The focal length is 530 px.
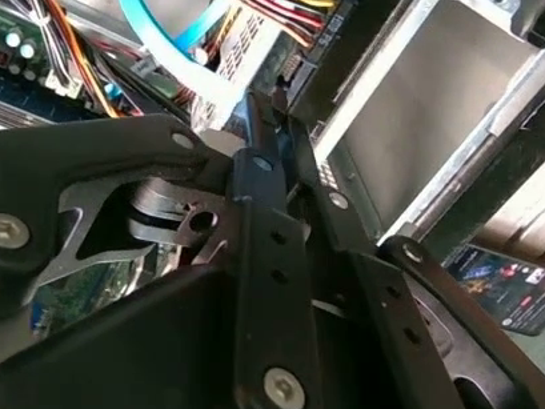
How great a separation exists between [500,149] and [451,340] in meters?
0.100

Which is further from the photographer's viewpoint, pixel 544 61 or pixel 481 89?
pixel 481 89

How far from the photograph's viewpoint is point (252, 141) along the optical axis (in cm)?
13.1

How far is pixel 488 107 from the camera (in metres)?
0.217

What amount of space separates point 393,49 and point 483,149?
48 millimetres

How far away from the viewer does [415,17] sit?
0.572 feet

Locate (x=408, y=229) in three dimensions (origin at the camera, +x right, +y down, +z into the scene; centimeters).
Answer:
(5.2, 0.9, 20.9)

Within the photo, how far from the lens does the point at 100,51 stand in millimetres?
259

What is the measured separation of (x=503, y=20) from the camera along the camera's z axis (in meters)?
0.180

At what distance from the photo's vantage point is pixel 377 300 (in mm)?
93

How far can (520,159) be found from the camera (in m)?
0.189

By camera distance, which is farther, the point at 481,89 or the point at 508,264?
the point at 508,264

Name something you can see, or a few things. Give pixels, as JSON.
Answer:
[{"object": "blue SATA cable", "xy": [144, 11]}]

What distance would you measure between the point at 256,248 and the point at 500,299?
44.9cm

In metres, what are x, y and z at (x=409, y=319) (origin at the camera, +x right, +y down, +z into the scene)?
(0.023, 0.019, 0.092)

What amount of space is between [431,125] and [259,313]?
19.8cm

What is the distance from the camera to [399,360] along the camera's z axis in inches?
3.18

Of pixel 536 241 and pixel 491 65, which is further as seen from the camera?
pixel 536 241
